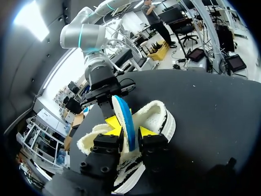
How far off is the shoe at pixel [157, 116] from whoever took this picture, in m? 0.176m.
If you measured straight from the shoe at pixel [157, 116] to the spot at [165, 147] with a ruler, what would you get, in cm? 11.0cm.
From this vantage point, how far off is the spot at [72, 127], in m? 1.027m.
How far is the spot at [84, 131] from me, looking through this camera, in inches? 15.5in.
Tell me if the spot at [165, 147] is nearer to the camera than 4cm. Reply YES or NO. NO.
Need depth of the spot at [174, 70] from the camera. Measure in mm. 246mm.
